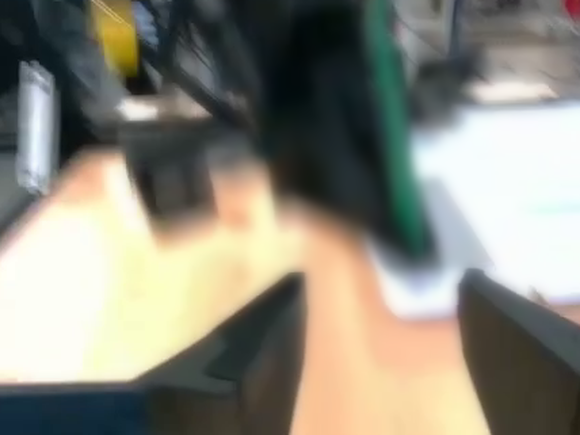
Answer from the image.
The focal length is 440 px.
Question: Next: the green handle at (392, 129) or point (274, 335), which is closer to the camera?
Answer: Point (274, 335)

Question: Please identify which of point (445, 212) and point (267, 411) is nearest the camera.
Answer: Point (267, 411)

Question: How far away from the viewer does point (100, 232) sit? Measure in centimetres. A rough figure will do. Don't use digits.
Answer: Forty-seven centimetres

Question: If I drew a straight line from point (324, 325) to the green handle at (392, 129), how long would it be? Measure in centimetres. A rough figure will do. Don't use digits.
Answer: Nineteen centimetres

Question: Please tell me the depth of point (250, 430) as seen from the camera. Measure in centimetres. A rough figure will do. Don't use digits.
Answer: Six centimetres

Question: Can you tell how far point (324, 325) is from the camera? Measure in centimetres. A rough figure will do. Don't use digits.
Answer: Thirty-three centimetres

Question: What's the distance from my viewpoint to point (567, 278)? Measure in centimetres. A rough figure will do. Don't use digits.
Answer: Thirty-two centimetres

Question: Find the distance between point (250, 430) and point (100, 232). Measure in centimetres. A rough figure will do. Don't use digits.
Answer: Forty-five centimetres

